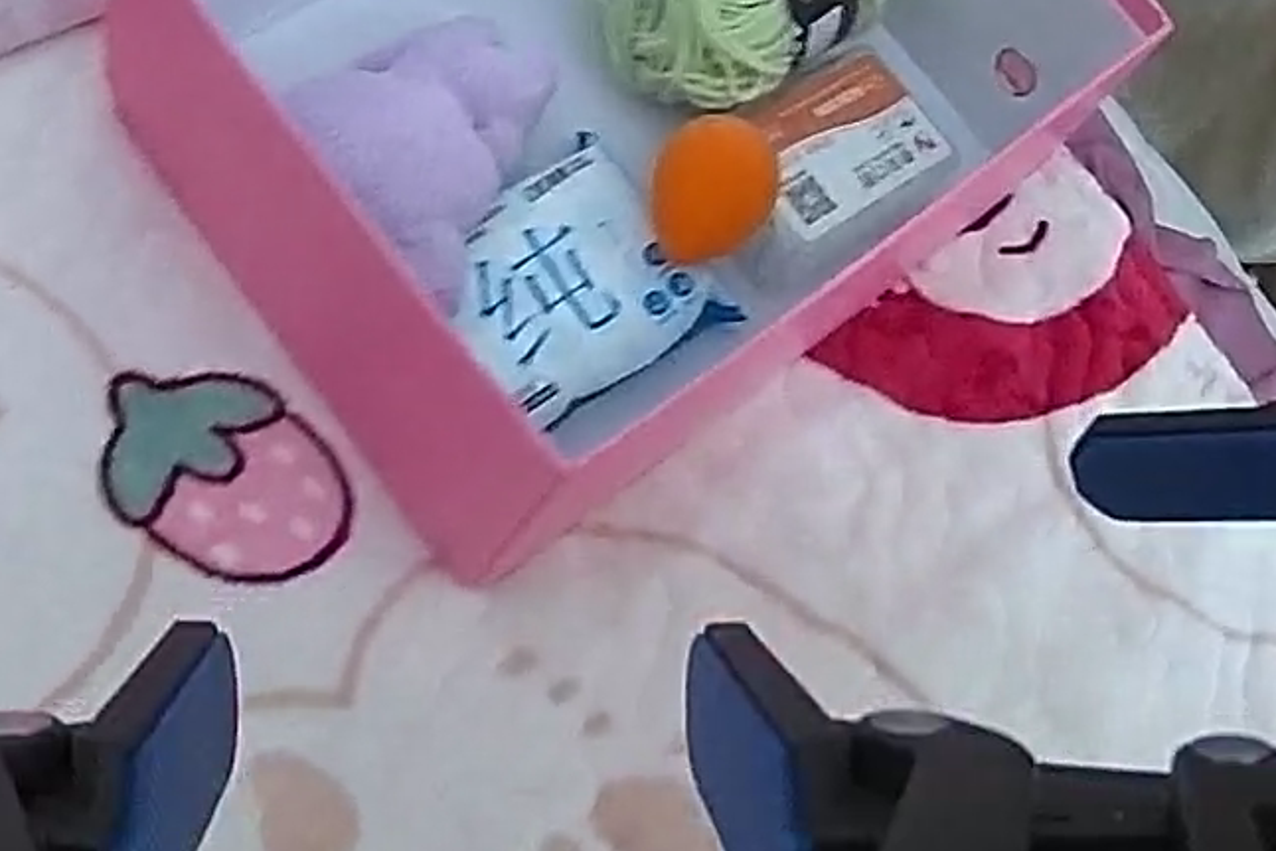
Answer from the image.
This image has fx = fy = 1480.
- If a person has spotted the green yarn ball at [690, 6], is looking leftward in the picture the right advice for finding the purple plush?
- Yes.
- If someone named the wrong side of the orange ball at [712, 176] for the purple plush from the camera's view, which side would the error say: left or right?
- Right.
